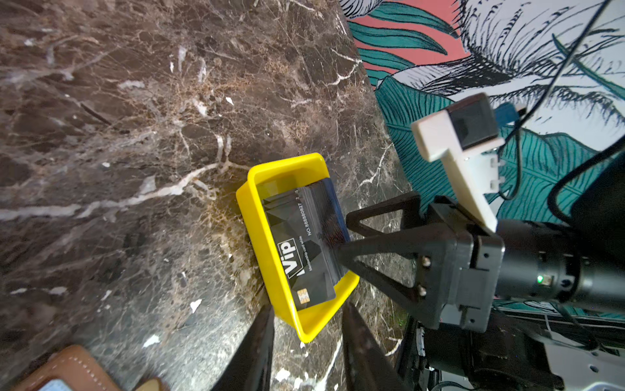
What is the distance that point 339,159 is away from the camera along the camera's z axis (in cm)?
32.2

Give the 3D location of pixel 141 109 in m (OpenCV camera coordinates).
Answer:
(-0.117, -0.053, 0.156)

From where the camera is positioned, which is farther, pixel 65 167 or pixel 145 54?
pixel 145 54

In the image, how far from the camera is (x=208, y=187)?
17.8cm

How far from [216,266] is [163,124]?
10.8 centimetres

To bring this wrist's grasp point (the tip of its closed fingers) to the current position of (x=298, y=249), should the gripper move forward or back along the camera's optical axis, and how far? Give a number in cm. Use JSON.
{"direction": "forward", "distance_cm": 8.7}

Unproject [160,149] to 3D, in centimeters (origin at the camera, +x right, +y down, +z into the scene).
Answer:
(-10.5, -2.6, 15.9)

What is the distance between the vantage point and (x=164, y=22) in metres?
0.18

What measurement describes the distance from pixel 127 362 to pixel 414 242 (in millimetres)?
185

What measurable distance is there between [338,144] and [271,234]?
0.21m

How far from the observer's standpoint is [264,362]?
74 mm

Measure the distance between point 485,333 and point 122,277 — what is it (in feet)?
1.31

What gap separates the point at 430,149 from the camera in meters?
0.16

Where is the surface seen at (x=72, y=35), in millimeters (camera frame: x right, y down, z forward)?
(-147, -90, 137)

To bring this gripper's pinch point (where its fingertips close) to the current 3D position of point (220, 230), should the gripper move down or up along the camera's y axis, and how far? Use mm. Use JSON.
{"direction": "up", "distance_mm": 19}

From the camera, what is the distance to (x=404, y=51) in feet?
1.58

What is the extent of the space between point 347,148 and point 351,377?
0.30 metres

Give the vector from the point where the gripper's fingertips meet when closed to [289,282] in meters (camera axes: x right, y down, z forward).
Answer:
(-0.013, 0.019, 0.082)

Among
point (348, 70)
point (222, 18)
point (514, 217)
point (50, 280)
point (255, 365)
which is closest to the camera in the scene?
point (255, 365)

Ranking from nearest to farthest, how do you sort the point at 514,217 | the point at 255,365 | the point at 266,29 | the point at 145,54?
the point at 255,365, the point at 145,54, the point at 266,29, the point at 514,217

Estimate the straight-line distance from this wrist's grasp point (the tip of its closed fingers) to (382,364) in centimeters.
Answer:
3.9

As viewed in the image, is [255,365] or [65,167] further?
[65,167]

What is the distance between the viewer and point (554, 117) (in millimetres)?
395

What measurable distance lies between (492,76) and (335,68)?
312 millimetres

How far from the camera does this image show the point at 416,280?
0.15 m

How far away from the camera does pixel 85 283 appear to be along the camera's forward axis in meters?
0.12

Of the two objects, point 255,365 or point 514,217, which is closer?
point 255,365
